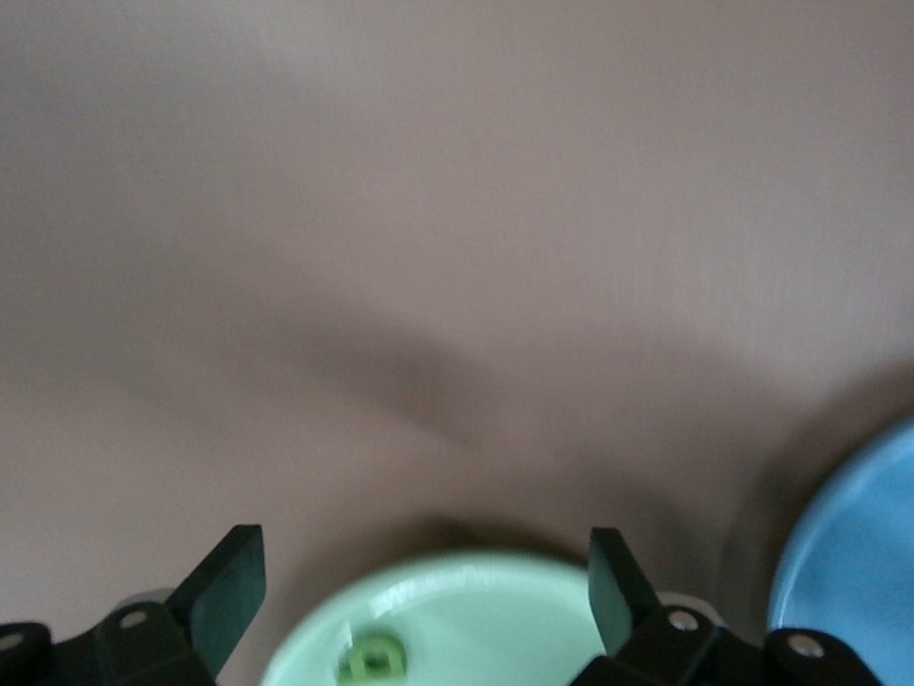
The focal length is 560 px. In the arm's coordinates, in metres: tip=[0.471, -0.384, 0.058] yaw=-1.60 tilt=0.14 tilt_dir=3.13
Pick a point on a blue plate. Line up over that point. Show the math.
Blue plate: at (846, 570)
Going straight down, the gripper lands at: (436, 461)
Offset right in the image ~ 0.173 m
Offset up in the image ~ -0.049 m
Image right, in the arm's axes = (cos(yaw), sin(yaw)) = (cos(-1.60), sin(-1.60)) = (-0.029, -1.000)
Image up, in the arm's axes = (-sin(yaw), cos(yaw)) = (1.000, -0.029)
Move = offset right * image right + offset up * image up = 0.173 * (-0.029, -1.000) + (-0.049) * (1.000, -0.029) = (-0.054, -0.172) m
New position = tip + move = (0.471, -0.384) + (-0.054, -0.172) = (0.417, -0.556) m
Length of the move = sqrt((-0.054)**2 + (-0.172)**2) = 0.180 m
Already lined up (within 0.02 m)? 0.180 >= 0.02, so no
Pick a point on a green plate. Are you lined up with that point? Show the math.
Green plate: at (477, 618)
Going straight down, the gripper lands at: (436, 461)
Offset right in the image ~ 0.016 m
Offset up in the image ~ -0.073 m
Image right, in the arm's axes = (cos(yaw), sin(yaw)) = (cos(-1.60), sin(-1.60)) = (-0.029, -1.000)
Image up, in the arm's axes = (-sin(yaw), cos(yaw)) = (1.000, -0.029)
Move = offset right * image right + offset up * image up = 0.016 * (-0.029, -1.000) + (-0.073) * (1.000, -0.029) = (-0.073, -0.014) m
New position = tip + move = (0.471, -0.384) + (-0.073, -0.014) = (0.398, -0.398) m
Length of the move = sqrt((-0.073)**2 + (-0.014)**2) = 0.074 m
Lined up (within 0.02 m)? 0.074 >= 0.02, so no
